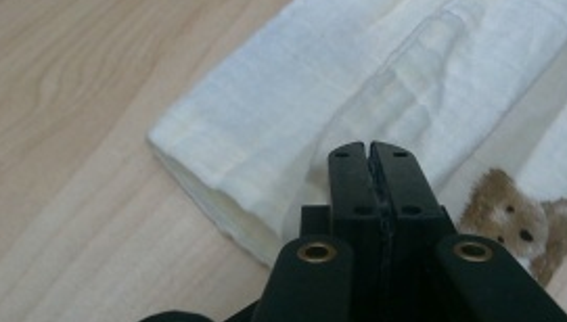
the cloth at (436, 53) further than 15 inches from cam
No.
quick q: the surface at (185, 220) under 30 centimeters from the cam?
Yes.
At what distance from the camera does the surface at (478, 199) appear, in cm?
Roughly 15.8 centimeters.
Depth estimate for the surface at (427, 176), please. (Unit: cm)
Roughly 15.6 centimeters.
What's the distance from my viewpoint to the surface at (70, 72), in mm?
Roughly 195 millimeters.
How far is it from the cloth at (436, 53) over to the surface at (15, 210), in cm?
Roughly 16.2 centimeters.
